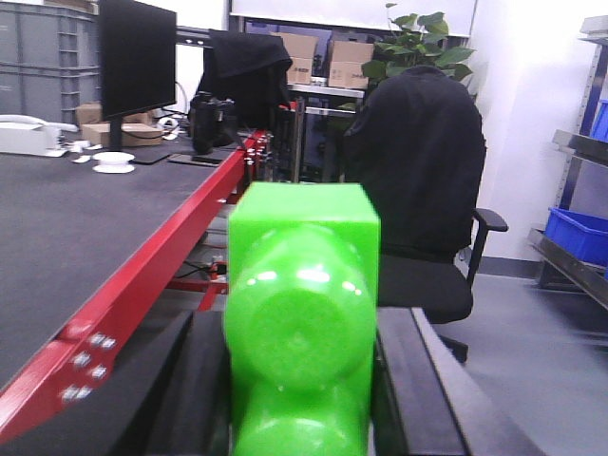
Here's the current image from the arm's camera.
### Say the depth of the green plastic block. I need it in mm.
About 82 mm.

